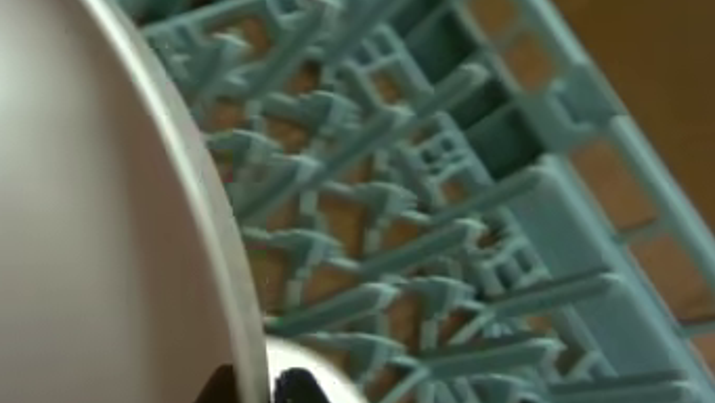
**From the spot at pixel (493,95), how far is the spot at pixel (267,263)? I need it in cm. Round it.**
15cm

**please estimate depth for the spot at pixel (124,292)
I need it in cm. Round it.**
11cm

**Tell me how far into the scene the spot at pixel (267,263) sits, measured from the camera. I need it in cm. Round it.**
31cm

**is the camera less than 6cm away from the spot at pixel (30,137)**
nope

